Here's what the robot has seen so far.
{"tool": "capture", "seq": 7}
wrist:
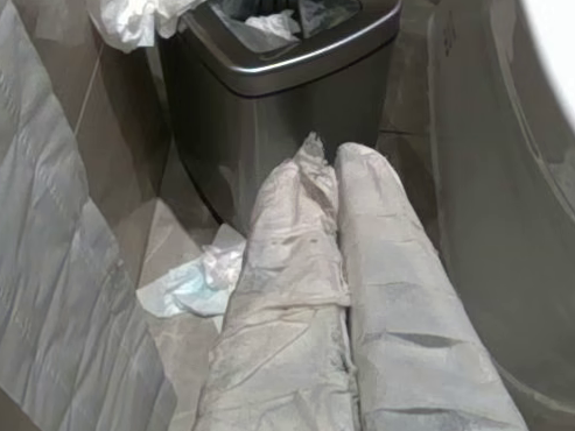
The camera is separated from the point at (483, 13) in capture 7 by 55.5 cm.
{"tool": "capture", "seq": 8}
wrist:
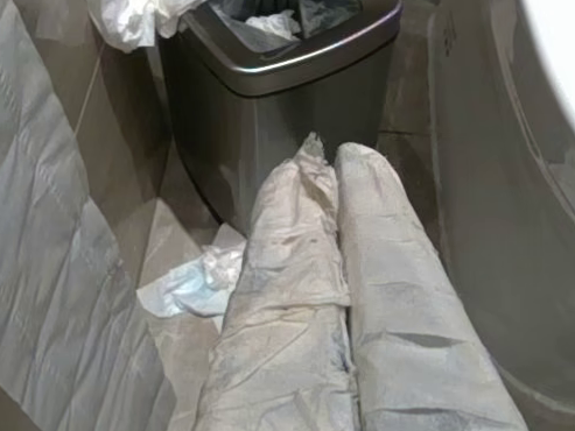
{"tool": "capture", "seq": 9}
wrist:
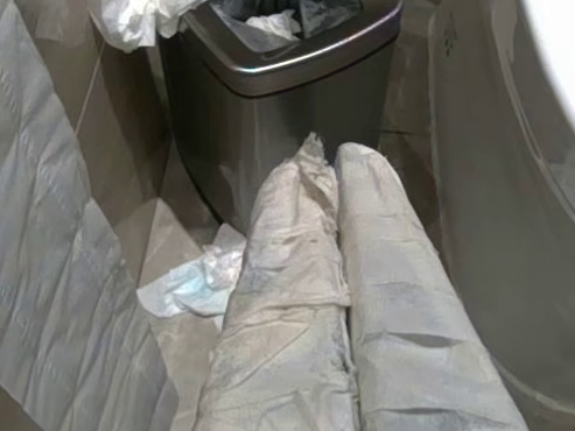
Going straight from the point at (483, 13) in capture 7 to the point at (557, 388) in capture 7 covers 35.7 cm.
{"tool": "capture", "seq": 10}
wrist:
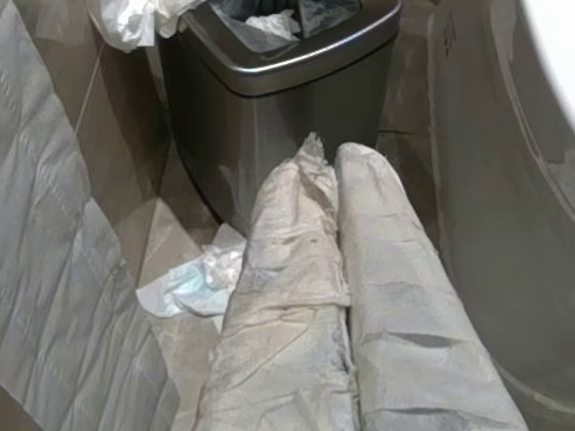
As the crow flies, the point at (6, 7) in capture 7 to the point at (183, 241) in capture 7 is 63.1 cm.
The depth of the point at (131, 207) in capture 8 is 78.3 cm.
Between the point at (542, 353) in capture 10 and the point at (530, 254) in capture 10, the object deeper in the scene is the point at (542, 353) in capture 10.
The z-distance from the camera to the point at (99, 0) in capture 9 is 59.8 cm.
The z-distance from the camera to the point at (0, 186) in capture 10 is 25.6 cm.
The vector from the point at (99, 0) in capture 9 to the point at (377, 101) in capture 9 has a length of 26.4 cm.
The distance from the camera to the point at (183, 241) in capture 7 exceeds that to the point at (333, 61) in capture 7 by 23.9 cm.
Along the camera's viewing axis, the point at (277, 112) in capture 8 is 64.7 cm out.
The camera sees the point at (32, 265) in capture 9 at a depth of 29.3 cm.
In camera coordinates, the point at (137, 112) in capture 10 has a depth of 77.0 cm.
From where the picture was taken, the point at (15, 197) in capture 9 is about 26.8 cm away.
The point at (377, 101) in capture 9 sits 70.8 cm from the camera.
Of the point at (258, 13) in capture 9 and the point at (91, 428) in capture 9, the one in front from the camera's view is the point at (91, 428) in capture 9.
